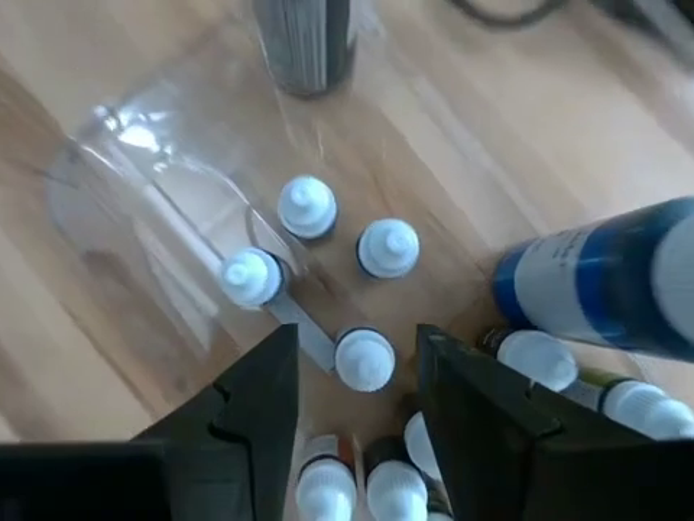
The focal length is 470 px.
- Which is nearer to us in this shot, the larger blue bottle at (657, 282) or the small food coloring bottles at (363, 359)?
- the larger blue bottle
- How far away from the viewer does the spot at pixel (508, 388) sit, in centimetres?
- 7.4 cm
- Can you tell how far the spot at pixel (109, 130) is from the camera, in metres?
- 0.179 m
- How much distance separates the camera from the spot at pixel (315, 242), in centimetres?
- 17.9 cm
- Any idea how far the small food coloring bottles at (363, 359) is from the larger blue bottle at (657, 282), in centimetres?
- 7.5 cm
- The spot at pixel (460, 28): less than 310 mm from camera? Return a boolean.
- true
